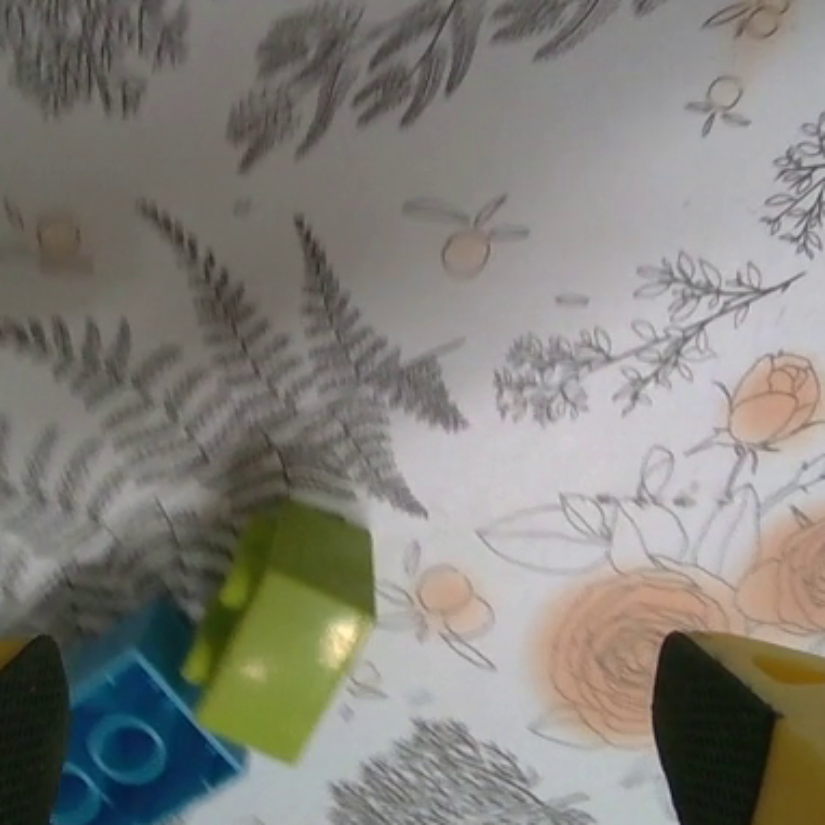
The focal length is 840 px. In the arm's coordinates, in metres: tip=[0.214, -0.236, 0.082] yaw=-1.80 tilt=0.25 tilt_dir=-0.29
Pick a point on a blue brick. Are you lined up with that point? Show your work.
Blue brick: at (137, 763)
Spot straight below the gripper: (350, 474)
Offset right in the picture ≈ -0.039 m
Offset up in the picture ≈ -0.048 m
Picture right, in the arm's axes = (cos(yaw), sin(yaw)) = (cos(-1.80), sin(-1.80)) = (-0.227, -0.974)
Picture up, in the arm's axes = (-sin(yaw), cos(yaw)) = (0.974, -0.227)
Move = offset right * picture right + offset up * picture up = -0.039 * (-0.227, -0.974) + (-0.048) * (0.974, -0.227) = (-0.038, 0.049) m
Target = tip + move = (0.214, -0.236) + (-0.038, 0.049) = (0.176, -0.187) m
Distance to move = sqrt((-0.038)^2 + 0.049^2) = 0.062 m
Lined up (within 0.02 m)? 0.062 >= 0.02, so no
